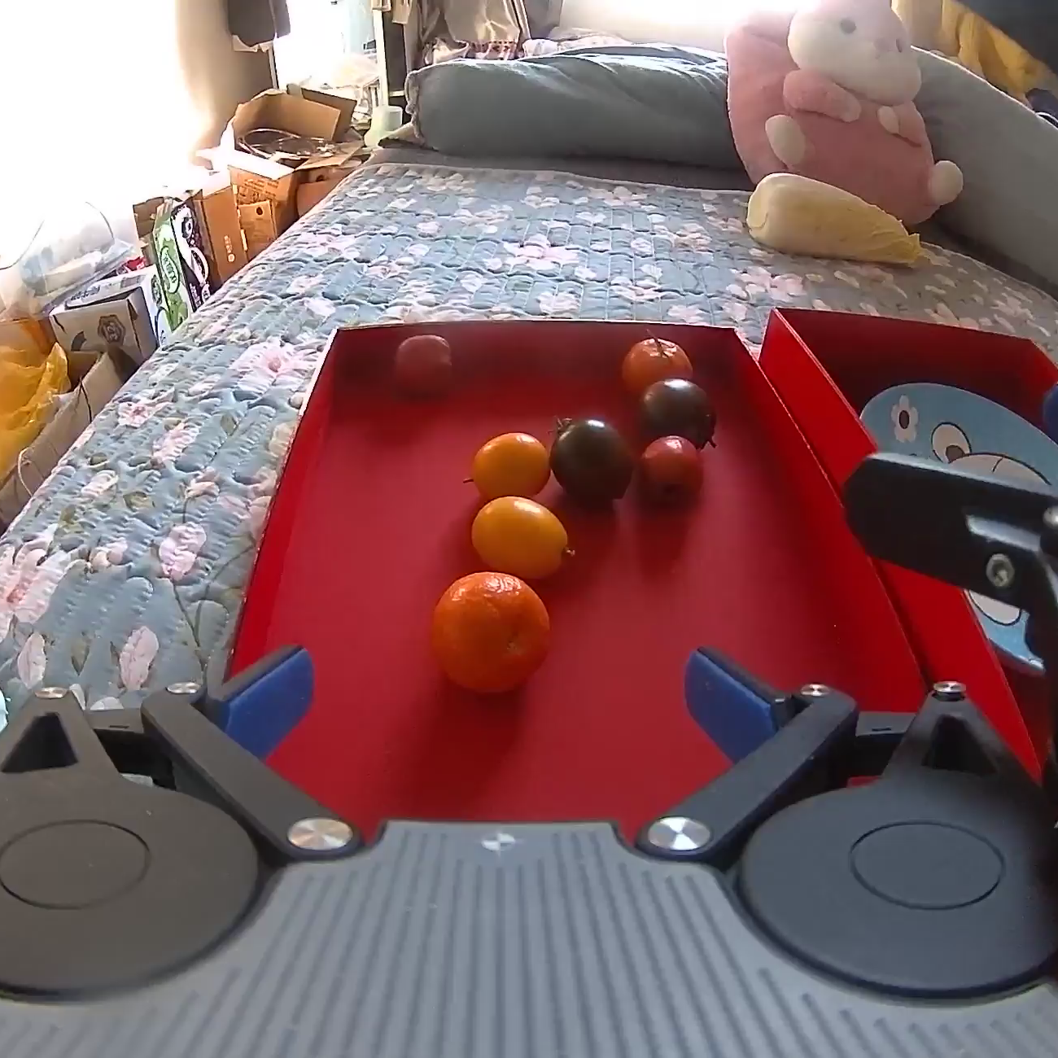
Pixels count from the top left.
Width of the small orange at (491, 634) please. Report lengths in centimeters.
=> 4.1 cm wide.
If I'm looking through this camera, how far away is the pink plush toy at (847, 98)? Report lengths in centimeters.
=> The camera is 52.6 cm from the pink plush toy at (847, 98).
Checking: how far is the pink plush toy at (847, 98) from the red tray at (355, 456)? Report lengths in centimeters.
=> 72.6 cm or so.
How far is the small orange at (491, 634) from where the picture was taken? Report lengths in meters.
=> Approximately 0.199 m.
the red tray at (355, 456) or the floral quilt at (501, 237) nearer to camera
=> The red tray, by the look of it.
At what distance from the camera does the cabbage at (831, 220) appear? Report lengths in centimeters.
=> Around 49.4 cm.
